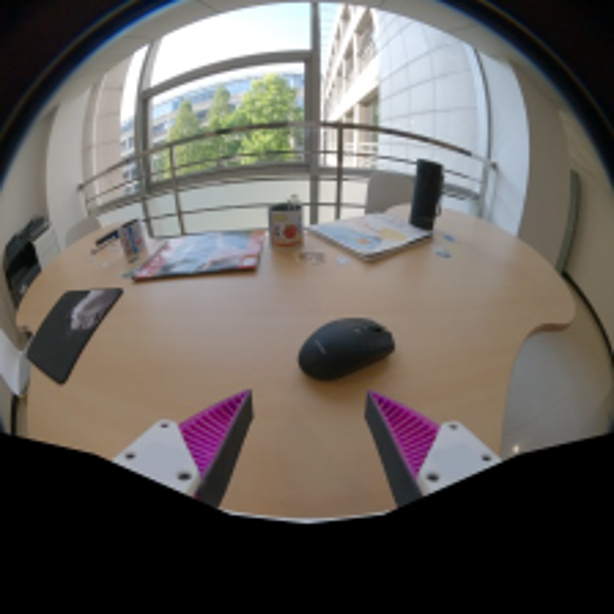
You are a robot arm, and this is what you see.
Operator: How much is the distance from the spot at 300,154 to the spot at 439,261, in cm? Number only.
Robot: 154.5
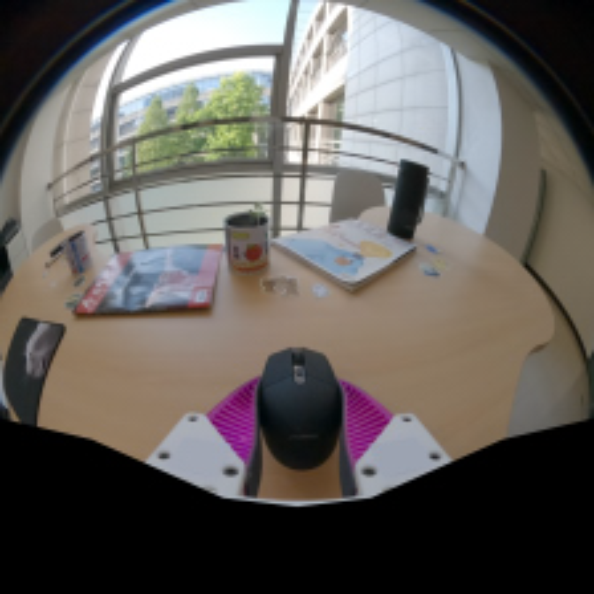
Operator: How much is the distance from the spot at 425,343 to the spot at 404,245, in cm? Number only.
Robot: 30.3
